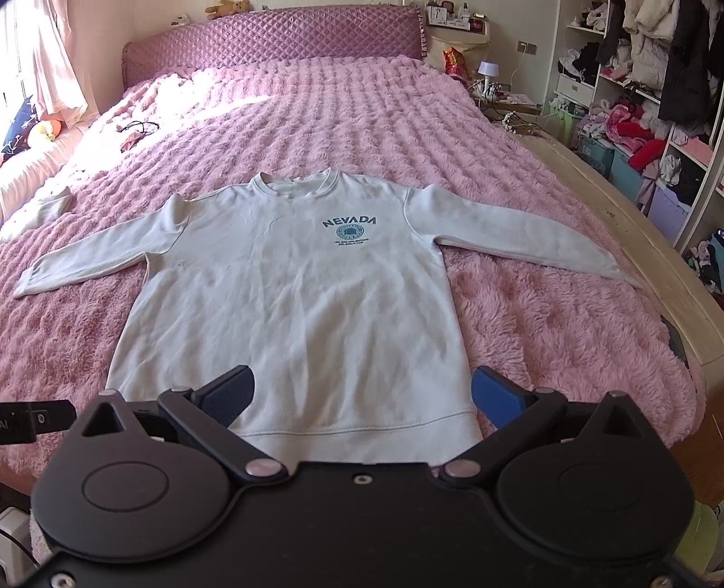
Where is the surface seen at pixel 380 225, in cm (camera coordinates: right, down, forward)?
(2.8, -11.7, 58.4)

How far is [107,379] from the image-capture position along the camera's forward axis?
35.2 cm

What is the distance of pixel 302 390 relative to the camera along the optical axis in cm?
36.7

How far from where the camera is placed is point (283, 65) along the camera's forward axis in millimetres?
1544

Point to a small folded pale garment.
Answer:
[50,206]

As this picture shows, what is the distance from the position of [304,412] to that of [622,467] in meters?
0.339

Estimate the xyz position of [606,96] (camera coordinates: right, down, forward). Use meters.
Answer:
(1.701, -1.376, 1.596)

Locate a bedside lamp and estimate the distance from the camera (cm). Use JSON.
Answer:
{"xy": [488, 74], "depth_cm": 131.7}

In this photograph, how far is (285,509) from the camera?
4.7 cm

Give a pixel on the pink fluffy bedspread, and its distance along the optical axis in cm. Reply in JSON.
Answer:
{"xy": [353, 117], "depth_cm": 109.4}

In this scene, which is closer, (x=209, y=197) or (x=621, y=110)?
(x=209, y=197)

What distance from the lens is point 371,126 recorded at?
0.976 m

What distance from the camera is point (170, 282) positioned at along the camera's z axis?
1.520ft

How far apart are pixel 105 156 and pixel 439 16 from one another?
202.0 centimetres

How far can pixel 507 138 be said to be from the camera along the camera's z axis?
97.4 cm

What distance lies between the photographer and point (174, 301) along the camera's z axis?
1.426ft

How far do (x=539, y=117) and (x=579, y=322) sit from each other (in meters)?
1.476

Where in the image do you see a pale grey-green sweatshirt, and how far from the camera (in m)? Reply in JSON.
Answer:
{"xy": [297, 308], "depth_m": 0.439}

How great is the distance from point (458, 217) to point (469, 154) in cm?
33.6

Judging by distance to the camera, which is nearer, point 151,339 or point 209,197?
point 151,339

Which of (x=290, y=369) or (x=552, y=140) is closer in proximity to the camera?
(x=290, y=369)
